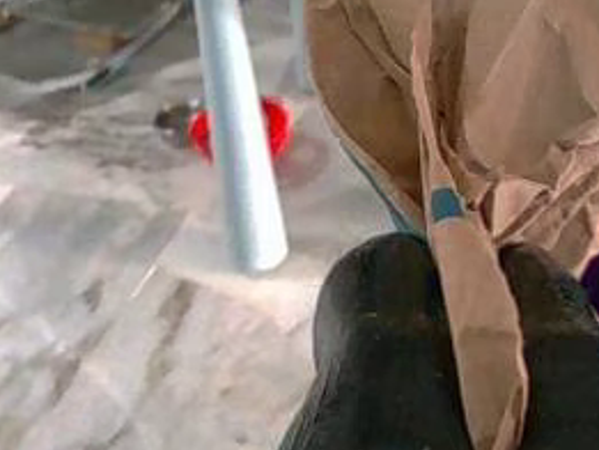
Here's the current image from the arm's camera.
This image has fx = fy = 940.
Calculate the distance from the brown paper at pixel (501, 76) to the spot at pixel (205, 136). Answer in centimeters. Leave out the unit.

133.4

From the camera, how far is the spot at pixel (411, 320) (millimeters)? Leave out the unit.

75

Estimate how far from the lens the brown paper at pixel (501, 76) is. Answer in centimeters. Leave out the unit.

10.3

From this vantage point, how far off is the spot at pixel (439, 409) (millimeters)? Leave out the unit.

65

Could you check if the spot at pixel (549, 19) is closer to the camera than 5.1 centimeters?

Nope.

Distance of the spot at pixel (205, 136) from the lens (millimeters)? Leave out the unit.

1423

